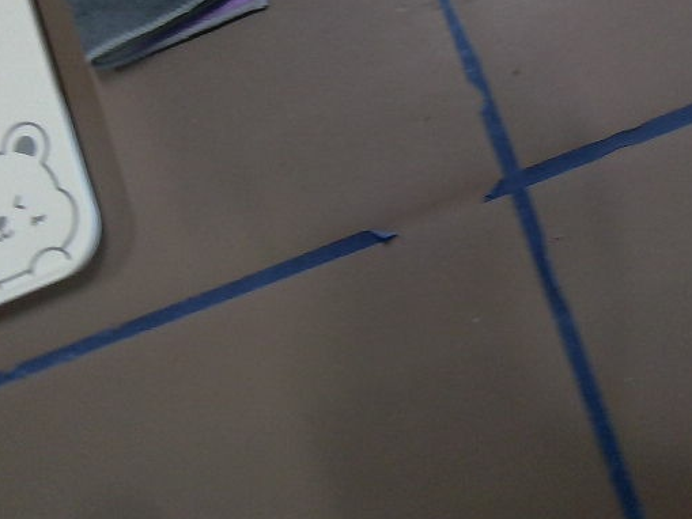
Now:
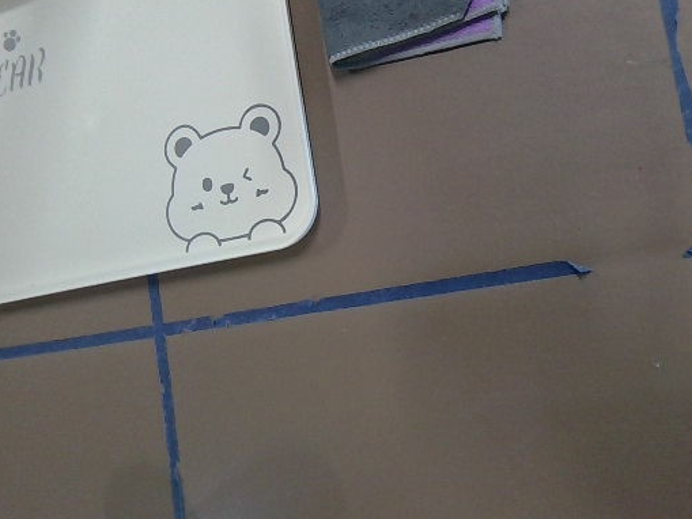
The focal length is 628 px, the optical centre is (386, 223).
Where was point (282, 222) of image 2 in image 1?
[65, 248]
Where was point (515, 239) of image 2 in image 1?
[315, 217]
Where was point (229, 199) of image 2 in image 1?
[2, 234]
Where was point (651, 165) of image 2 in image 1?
[436, 113]
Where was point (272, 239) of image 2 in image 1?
[57, 269]
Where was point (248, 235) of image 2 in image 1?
[30, 270]
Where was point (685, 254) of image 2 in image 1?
[485, 199]
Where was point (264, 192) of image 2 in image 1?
[40, 218]
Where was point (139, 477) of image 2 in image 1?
out of view
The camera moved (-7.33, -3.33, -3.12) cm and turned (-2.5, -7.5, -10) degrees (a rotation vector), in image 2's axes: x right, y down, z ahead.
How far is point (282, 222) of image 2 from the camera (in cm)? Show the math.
Match in image 1: (65, 248)
Lens distortion: small
Corrected for the turn = (65, 248) rotated by (2.5, 7.5, 10) degrees = (165, 174)
Disparity in x = 165 - 282 = -117 px
Pixels from centre = 165 - 386 = -221 px
Depth = (focal length * move right - pixels from centre * move ahead) / disparity = (628 * (-7.33) - (-221) * (-3.12)) / (-117) = (-4603.24 - 689.52) / (-117) = -5292.76 / (-117) = 45.2 cm
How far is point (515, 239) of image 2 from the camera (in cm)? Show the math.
Match in image 1: (315, 217)
Lens distortion: small
Corrected for the turn = (315, 217) rotated by (2.5, 7.5, 10) degrees = (402, 185)
Disparity in x = 402 - 515 = -113 px
Pixels from centre = 402 - 386 = 16 px
Depth = (focal length * move right - pixels from centre * move ahead) / disparity = (628 * (-7.33) - 16 * (-3.12)) / (-113) = (-4603.24 - (-49.92)) / (-113) = -4553.32 / (-113) = 40.3 cm
